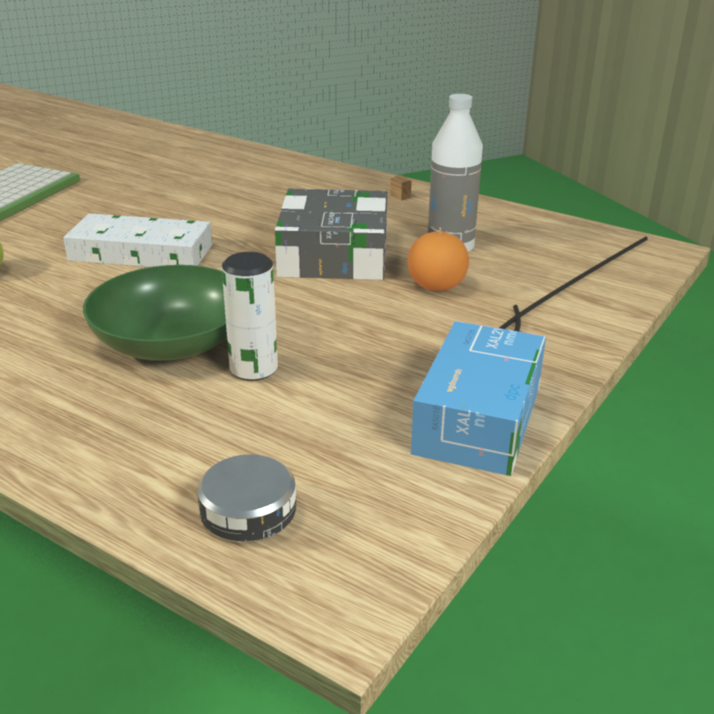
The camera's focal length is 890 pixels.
Q1. Tell me how far into the scene the box at (478, 398) sits, measured from the camera.
A: 83 centimeters B: 41 centimeters C: 10 centimeters D: 20 centimeters
A1. A

Q2. I need to know which of the spot at pixel (378, 200) and the spot at pixel (413, 430) is farther from the camera.
A: the spot at pixel (378, 200) B: the spot at pixel (413, 430)
A2. A

Q3. Is the block at (400, 187) or the bottle at (455, 173) the nearer one?
A: the bottle B: the block
A3. A

Q4. distance from camera to the spot at pixel (349, 314)?
A: 164 centimeters B: 110 centimeters C: 74 centimeters D: 50 centimeters
A4. B

Q5. From the camera's point of view, how much farther is the spot at pixel (654, 352) than the spot at pixel (138, 295)?
A: 246 centimeters B: 164 centimeters C: 110 centimeters
A5. B

Q6. Can you tell how far the spot at pixel (465, 435) is from the camera?
A: 53 centimeters B: 201 centimeters C: 83 centimeters D: 129 centimeters
A6. C

Q7. i need the depth for the spot at pixel (260, 536)
A: 125 centimeters B: 45 centimeters C: 75 centimeters D: 27 centimeters
A7. C

Q8. What's the length of the vector from the block at (400, 187) to the spot at pixel (413, 430)?
A: 67 centimeters B: 18 centimeters C: 35 centimeters D: 128 centimeters
A8. A

